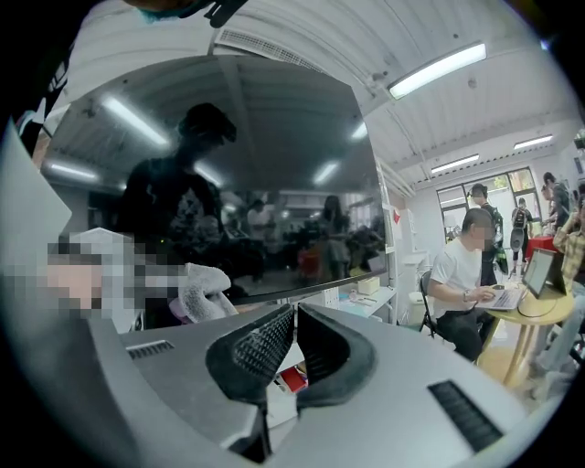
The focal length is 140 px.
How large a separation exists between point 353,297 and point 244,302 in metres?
1.282

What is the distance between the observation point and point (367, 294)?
4.152 feet

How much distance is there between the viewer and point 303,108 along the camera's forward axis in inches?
11.69

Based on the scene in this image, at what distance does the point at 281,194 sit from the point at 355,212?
0.655 ft

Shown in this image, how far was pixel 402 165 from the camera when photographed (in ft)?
9.544

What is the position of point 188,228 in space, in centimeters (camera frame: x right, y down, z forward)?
(-18.4, -1.5, 19.9)

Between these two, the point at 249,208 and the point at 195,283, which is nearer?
the point at 195,283

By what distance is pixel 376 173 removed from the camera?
0.395 m

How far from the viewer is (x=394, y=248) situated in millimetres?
1388

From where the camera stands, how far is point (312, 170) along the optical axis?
296 mm

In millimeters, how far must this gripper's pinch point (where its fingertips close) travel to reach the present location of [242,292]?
156

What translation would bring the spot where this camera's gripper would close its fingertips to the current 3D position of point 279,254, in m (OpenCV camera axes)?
(-0.027, -0.020, 0.152)

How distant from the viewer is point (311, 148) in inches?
11.72

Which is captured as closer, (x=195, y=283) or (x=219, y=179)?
(x=195, y=283)

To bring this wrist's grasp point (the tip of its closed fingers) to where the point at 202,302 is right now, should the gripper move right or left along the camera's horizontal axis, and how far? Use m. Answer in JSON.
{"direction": "left", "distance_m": 0.108}

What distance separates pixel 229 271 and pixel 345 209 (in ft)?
0.955

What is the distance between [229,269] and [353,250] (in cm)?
28.2

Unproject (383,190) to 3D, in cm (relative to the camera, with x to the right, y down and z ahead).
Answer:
(100.5, -54.5, 141.9)

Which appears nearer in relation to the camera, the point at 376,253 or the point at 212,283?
the point at 212,283

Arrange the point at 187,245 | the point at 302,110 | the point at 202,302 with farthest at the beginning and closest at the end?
the point at 302,110, the point at 187,245, the point at 202,302

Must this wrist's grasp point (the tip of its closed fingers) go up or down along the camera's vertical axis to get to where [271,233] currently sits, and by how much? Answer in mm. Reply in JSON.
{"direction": "up", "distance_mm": 60}

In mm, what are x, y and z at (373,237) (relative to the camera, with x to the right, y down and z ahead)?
(219, 0, 370)

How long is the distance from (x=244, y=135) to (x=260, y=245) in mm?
229

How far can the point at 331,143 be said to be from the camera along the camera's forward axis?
12.77 inches

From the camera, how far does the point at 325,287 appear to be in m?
0.296

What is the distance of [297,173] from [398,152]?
380.7cm

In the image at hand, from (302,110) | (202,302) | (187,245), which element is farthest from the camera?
(302,110)
